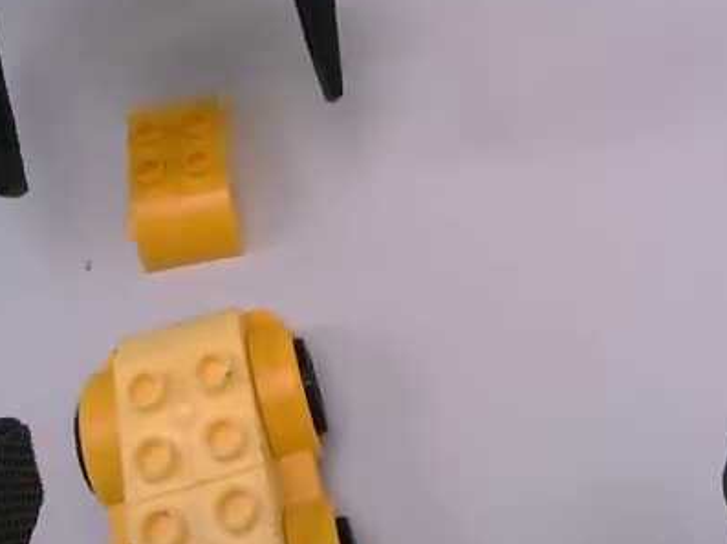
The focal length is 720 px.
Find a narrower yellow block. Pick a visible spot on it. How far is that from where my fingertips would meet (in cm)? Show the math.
Where the fingertips would meet: at (379, 455), depth: about 9.5 cm
Narrower yellow block: at (182, 220), depth: about 22.3 cm
Ahead = object depth - fingertip depth = 22.3 - 9.5 = 12.8 cm
Right of the fingertips: about -6.0 cm
Down from the fingertips: about -2.6 cm
Straight-line distance = sqrt(ahead^2 + right^2 + down^2) = sqrt(12.8^2 + (-6.0)^2 + (-2.6)^2) = 14.4 cm
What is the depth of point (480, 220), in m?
0.238
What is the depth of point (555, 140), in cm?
25.6
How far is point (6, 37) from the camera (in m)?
0.299
